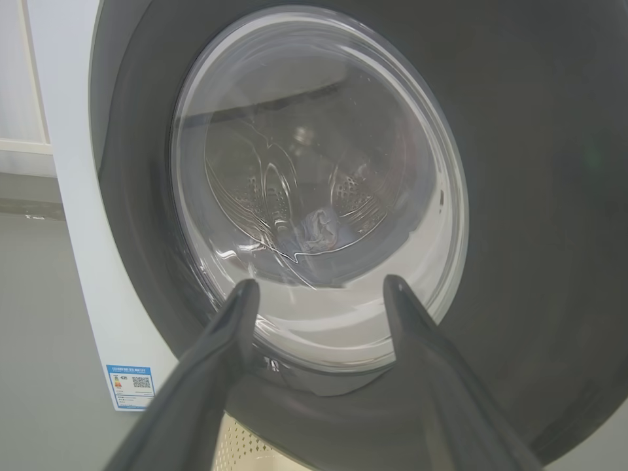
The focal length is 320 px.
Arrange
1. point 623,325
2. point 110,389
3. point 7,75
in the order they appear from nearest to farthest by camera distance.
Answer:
point 623,325 < point 110,389 < point 7,75

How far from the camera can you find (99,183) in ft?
1.119

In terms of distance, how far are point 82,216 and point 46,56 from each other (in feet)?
0.553

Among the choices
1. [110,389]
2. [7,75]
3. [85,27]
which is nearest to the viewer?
[85,27]

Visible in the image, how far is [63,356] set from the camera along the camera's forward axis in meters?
0.635

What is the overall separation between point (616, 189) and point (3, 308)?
104.4 centimetres

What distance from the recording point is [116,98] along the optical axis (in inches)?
11.52

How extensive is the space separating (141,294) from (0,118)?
997mm

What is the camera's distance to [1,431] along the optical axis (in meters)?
0.495

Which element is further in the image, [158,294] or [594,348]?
[158,294]

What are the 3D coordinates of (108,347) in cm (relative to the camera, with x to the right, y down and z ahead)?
(-29.7, 16.3, 46.9)

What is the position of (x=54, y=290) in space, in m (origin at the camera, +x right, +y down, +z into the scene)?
(-0.638, 0.137, 0.797)

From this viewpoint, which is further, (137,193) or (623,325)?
(137,193)

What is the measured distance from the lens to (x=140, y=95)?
0.968 ft

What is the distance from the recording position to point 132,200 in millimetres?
345

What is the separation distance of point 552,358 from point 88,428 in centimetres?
65.2

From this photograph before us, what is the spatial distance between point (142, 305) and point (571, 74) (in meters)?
0.453

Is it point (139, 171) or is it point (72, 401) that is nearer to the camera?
point (139, 171)

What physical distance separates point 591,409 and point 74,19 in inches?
19.10

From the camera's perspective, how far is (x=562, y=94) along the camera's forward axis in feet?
0.411

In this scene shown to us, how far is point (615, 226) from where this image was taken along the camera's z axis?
0.126m

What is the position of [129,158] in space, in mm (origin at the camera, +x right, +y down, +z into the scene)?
(-186, -77, 325)

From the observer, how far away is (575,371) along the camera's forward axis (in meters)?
0.152
